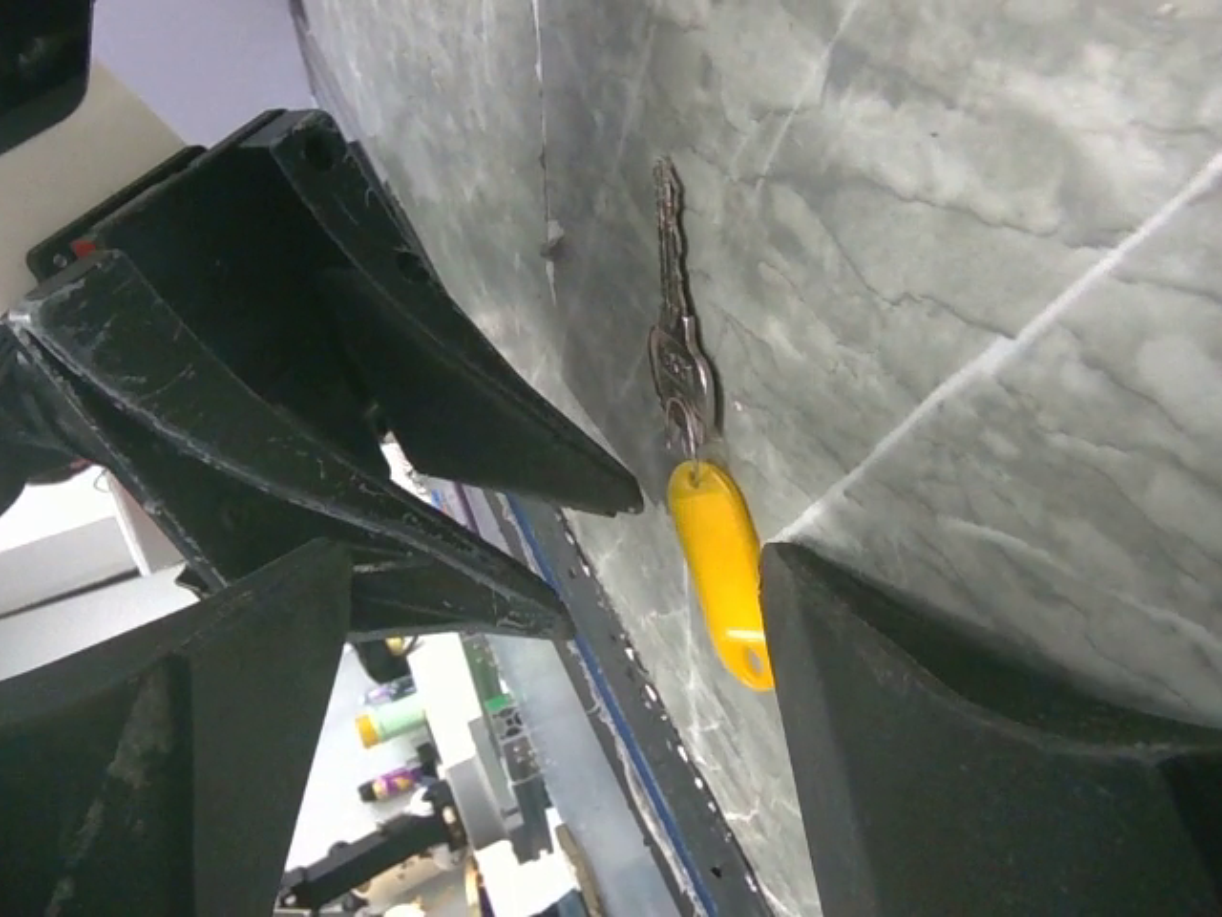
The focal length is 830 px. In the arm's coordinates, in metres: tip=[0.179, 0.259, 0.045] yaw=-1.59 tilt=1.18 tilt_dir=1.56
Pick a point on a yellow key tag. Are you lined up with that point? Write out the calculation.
Yellow key tag: at (707, 497)
Going straight down, the gripper lands at: (735, 495)
Offset right in the picture ≈ -0.006 m
Offset up in the picture ≈ -0.007 m
Picture right, in the arm's axes = (cos(yaw), sin(yaw)) = (cos(-1.59), sin(-1.59)) = (-0.019, -1.000)
Picture up, in the arm's axes = (-sin(yaw), cos(yaw)) = (1.000, -0.019)
Move = offset right × picture right + offset up × picture up = -0.006 × (-0.019, -1.000) + (-0.007) × (1.000, -0.019) = (-0.007, 0.006) m
Target = tip + move = (0.179, 0.259) + (-0.007, 0.006) = (0.172, 0.265) m
Distance to move = √((-0.007)² + 0.006²) = 0.009 m
Lined up (within 0.02 m)? 0.009 < 0.02, so yes
